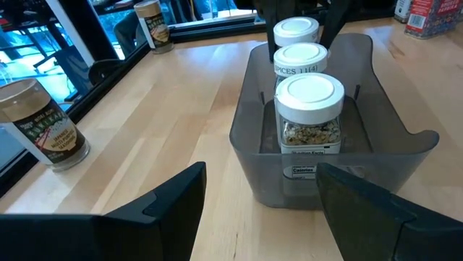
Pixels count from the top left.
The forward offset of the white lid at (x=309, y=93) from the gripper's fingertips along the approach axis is 5.8 cm.
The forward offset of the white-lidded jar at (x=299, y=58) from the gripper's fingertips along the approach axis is 10.4 cm.
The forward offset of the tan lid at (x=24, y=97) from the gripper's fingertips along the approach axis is 15.5 cm.
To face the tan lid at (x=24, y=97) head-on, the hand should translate 24.0 cm to the left and 0.5 cm up.
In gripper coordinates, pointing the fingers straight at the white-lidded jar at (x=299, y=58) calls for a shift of 4.4 cm to the right and 4.7 cm up.
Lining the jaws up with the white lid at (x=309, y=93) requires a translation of 4.0 cm to the right and 2.7 cm up.
